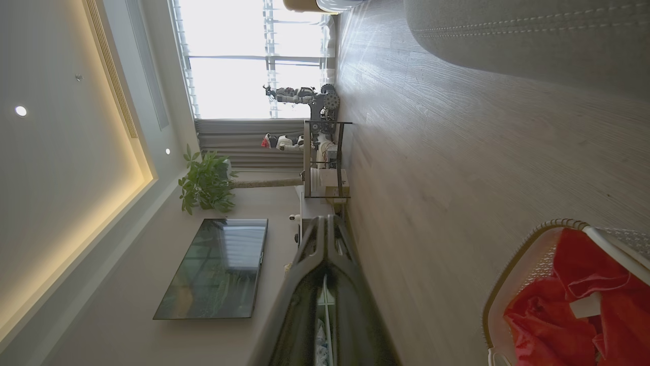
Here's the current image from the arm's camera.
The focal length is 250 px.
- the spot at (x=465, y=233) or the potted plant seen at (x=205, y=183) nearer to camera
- the spot at (x=465, y=233)
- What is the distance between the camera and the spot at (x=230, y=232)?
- about 275 cm
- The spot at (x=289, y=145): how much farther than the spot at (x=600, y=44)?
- about 325 cm
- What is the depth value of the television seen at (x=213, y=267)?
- about 239 cm
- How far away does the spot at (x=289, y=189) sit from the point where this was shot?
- about 339 cm
